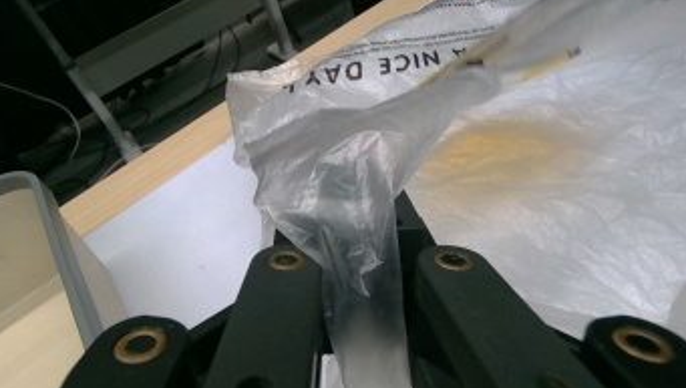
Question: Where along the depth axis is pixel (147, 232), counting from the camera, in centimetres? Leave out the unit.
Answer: 32.8

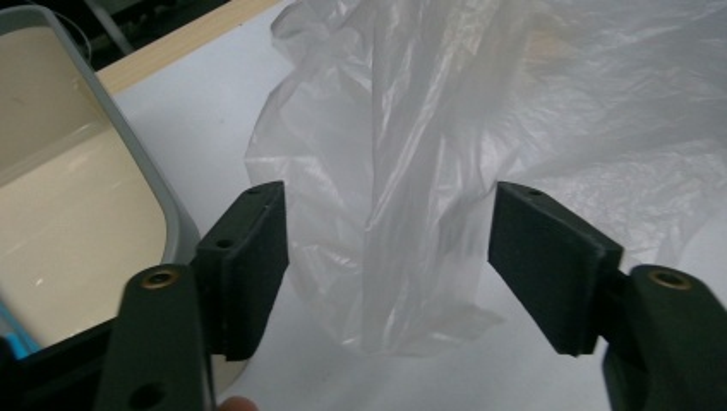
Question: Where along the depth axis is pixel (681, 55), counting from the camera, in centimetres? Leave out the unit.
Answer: 25.1

